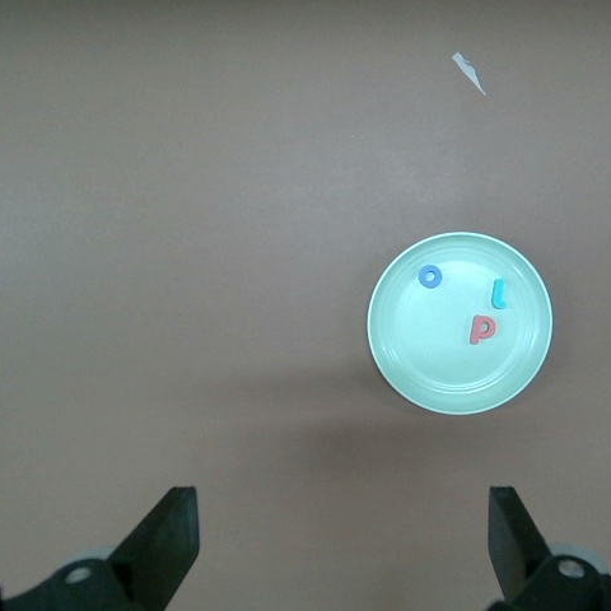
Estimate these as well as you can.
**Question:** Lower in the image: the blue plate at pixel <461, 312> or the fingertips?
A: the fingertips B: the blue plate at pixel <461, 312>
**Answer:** A: the fingertips

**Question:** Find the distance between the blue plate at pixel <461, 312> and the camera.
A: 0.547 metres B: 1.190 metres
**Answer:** A: 0.547 metres

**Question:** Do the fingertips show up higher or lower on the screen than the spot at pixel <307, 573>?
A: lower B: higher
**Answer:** B: higher

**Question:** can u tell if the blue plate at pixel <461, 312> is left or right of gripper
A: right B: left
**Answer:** A: right

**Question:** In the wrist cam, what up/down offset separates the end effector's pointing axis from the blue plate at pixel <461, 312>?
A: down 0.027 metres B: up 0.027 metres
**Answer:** B: up 0.027 metres

